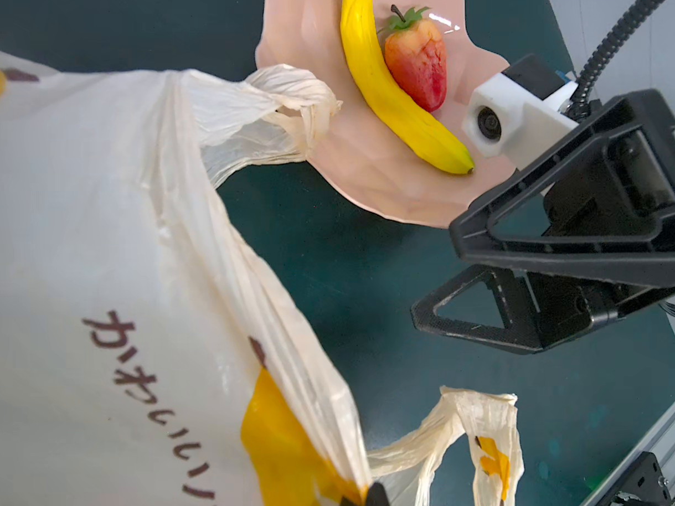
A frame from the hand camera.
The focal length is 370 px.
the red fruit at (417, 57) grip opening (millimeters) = 57
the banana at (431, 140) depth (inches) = 13
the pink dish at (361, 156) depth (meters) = 0.33
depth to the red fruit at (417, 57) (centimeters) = 33
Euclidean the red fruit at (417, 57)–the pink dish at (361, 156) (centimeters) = 9
